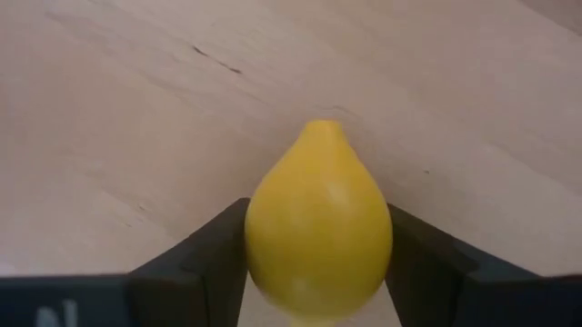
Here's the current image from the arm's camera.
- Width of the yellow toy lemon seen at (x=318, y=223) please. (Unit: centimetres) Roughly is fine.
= 4
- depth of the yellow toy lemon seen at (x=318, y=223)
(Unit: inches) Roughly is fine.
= 3
